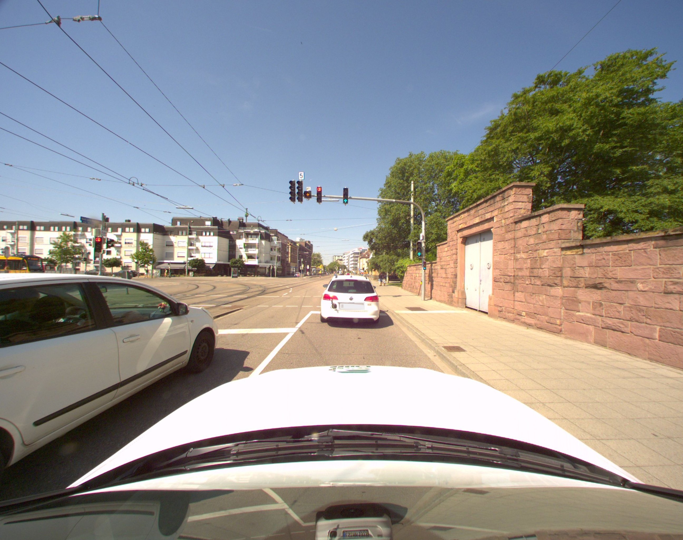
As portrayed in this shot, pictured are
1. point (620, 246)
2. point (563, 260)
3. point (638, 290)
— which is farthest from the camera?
point (563, 260)

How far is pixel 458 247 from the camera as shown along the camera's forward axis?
1086 cm

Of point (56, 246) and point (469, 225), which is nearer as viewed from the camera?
point (469, 225)

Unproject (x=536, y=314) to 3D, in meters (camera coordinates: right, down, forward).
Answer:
(4.63, 1.10, 6.23)

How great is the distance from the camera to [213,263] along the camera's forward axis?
62.5 meters

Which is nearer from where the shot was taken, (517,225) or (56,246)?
(517,225)

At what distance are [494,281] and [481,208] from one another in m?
2.59

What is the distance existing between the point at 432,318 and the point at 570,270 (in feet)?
11.7

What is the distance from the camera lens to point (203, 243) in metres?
64.4

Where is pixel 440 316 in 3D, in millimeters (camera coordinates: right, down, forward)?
(3065, 1542, 8316)

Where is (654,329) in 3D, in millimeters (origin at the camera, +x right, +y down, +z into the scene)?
(4660, 910, 3857)

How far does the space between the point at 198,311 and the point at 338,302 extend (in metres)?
3.55

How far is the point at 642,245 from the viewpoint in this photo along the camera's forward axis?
402 centimetres

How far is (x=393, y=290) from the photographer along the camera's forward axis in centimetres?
2072

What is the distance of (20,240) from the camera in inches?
2391

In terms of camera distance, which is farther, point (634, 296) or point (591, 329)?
point (591, 329)

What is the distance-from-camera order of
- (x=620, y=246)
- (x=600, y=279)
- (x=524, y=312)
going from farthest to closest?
(x=524, y=312), (x=600, y=279), (x=620, y=246)

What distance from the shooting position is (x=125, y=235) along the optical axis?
60535 mm

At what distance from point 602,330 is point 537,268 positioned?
1.93 m

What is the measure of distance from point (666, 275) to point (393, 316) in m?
6.47

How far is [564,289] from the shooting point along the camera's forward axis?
18.1 ft

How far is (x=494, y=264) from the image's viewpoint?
797cm

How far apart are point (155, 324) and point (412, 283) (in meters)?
17.3
